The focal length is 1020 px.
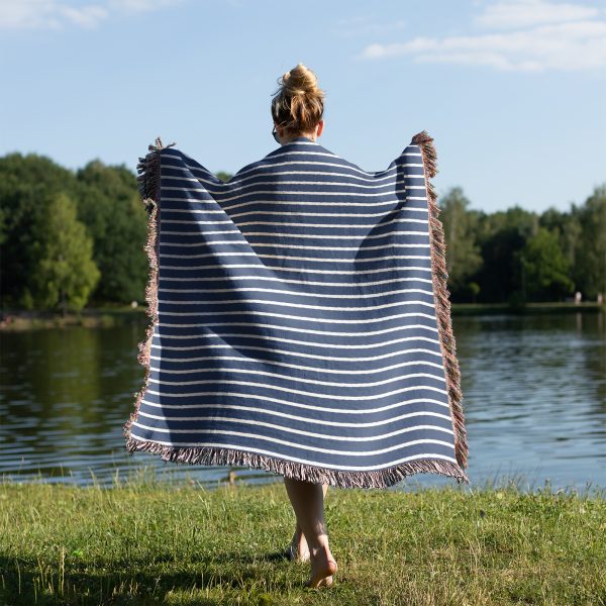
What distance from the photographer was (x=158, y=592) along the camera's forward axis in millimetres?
4629

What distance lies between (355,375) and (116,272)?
7600cm

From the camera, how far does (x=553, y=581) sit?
15.0 feet

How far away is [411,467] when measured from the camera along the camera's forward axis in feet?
15.0

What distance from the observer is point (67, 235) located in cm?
7106

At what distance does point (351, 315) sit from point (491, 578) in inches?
53.2

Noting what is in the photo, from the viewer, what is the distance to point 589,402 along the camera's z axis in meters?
21.9

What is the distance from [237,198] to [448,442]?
149 cm

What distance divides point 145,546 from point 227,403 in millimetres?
1437

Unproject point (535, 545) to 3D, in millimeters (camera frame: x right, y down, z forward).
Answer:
(1200, 1253, 5262)

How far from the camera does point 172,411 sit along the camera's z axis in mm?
4559

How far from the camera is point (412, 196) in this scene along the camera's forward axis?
15.8 feet

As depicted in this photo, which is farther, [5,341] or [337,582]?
[5,341]

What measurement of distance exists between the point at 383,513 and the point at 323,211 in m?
2.41

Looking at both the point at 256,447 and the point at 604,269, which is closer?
the point at 256,447

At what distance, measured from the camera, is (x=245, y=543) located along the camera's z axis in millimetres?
5465

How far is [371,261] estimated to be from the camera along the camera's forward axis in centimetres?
468

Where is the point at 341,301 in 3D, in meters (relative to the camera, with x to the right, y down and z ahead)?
(0.18, -0.01, 4.60)

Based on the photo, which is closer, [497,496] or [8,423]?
[497,496]

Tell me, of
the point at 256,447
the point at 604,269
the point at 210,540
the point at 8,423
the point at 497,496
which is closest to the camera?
the point at 256,447

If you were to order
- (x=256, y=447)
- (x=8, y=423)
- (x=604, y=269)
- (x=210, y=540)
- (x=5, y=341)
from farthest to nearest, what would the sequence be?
(x=604, y=269), (x=5, y=341), (x=8, y=423), (x=210, y=540), (x=256, y=447)

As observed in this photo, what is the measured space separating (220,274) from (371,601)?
5.15 ft

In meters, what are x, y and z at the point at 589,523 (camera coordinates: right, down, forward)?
(1.65, 1.27, 5.89)
